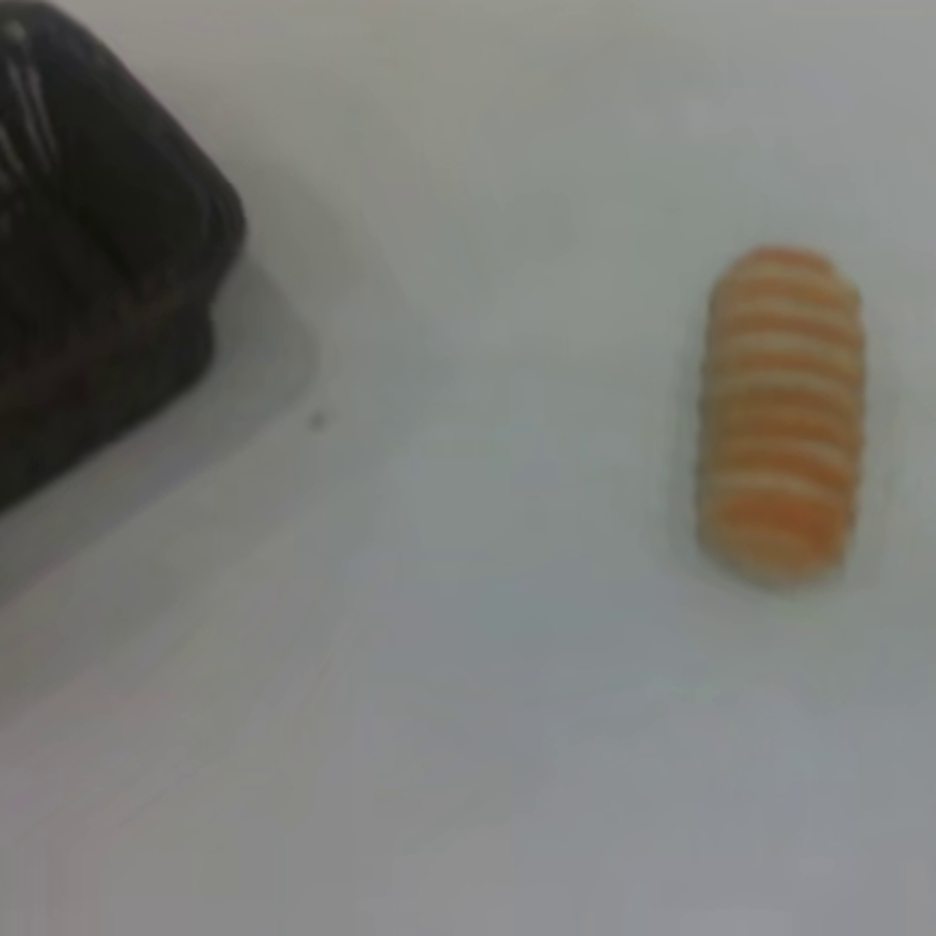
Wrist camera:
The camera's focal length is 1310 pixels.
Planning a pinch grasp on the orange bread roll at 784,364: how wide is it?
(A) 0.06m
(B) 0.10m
(A) 0.06m
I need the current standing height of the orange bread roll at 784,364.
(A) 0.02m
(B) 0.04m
(B) 0.04m
